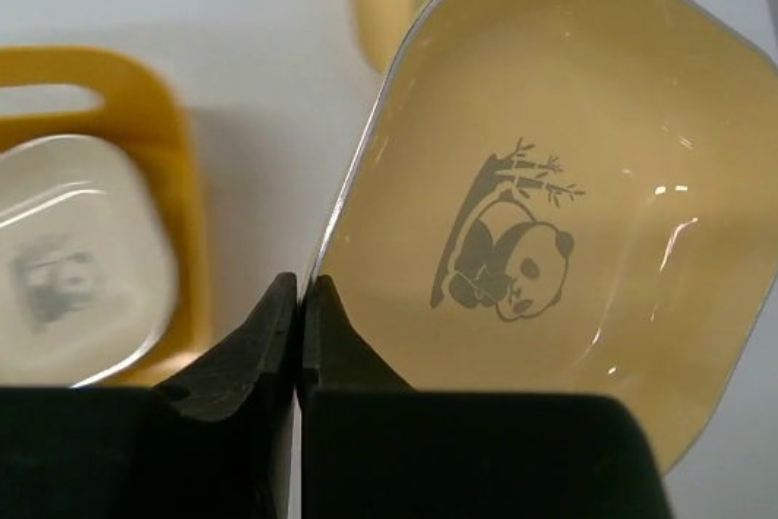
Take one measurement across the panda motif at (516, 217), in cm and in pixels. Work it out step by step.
True size ≈ 4.9 cm
Endpoints: (492, 308), (531, 161)
Size in pixels = √((531 - 492)² + (308 - 161)²) = 152 px
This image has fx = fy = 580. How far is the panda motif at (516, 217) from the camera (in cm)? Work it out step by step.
Depth = focal length × true size / size in pixels = 580 × 4.9 / 152 = 18.7 cm
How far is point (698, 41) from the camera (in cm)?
18.1
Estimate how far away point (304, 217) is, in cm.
37.8
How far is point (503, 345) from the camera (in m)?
0.190
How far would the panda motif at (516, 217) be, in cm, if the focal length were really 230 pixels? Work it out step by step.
Depth = focal length × true size / size in pixels = 230 × 4.9 / 152 = 7.4 cm
